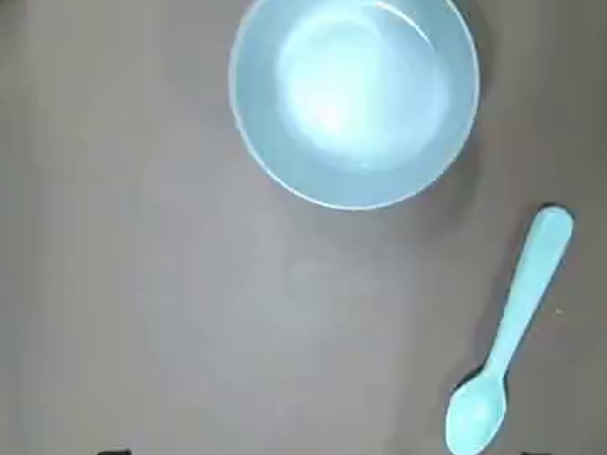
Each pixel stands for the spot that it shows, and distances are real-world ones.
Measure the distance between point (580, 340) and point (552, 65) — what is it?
0.517 ft

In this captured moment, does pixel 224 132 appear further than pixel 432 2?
Yes

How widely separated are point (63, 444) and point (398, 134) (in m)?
0.30

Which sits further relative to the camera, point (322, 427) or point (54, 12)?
point (322, 427)

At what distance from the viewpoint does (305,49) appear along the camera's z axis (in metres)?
0.35

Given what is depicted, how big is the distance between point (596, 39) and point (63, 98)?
0.976 ft

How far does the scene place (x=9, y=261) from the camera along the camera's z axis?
425mm

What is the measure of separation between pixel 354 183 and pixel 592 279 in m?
0.15

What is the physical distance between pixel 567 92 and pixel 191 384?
0.930 feet

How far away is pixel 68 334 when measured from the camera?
0.43 metres

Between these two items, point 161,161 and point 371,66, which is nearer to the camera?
point 371,66

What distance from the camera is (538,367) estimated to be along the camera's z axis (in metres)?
0.38

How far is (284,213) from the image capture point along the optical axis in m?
0.38

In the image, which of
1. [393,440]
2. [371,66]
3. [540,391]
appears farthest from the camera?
[393,440]

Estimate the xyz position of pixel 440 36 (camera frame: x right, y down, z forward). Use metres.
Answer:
(0.069, -0.096, 0.327)

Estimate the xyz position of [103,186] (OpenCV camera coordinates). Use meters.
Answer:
(-0.117, -0.024, 0.402)

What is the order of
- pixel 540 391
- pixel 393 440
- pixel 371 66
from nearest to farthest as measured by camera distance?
pixel 371 66 → pixel 540 391 → pixel 393 440

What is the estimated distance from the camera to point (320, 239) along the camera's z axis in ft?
1.26

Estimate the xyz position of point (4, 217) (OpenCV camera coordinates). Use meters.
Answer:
(-0.182, -0.006, 0.419)

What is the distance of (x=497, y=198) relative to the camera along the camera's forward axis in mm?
359

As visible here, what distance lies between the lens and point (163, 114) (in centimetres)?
38.5

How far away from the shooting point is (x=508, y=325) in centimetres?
36.7

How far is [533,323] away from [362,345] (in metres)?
0.10
